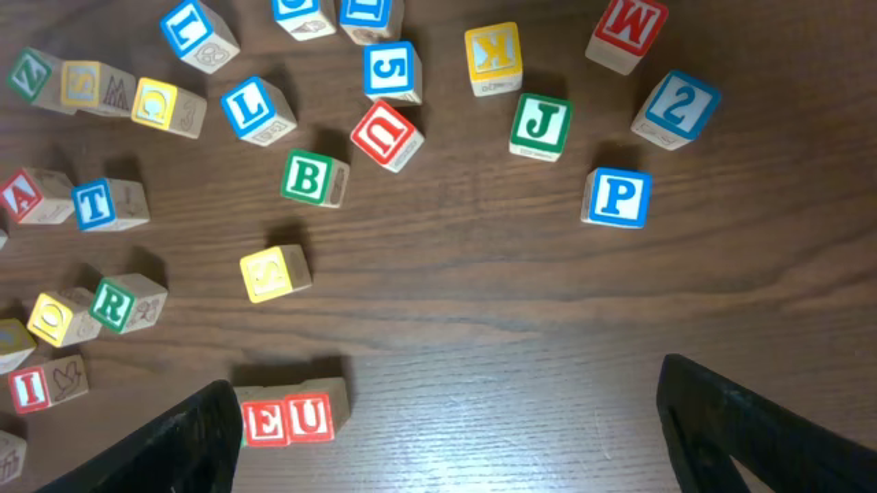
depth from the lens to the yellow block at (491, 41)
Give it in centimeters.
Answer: Maybe 25.3 cm.
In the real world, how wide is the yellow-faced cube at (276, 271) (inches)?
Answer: Maybe 1.6 in.
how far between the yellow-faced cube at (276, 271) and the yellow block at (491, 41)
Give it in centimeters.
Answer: It's about 18.9 cm.
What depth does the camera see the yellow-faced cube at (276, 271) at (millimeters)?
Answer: 279 mm from the camera.
